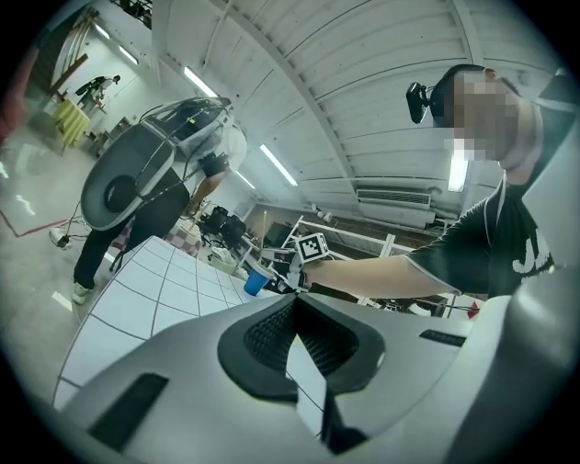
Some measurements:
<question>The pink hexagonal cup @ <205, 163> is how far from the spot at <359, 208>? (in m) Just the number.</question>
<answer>not in view</answer>
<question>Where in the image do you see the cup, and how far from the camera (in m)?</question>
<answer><255, 284>, 0.41 m</answer>
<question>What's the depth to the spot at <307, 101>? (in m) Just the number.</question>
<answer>1.41</answer>
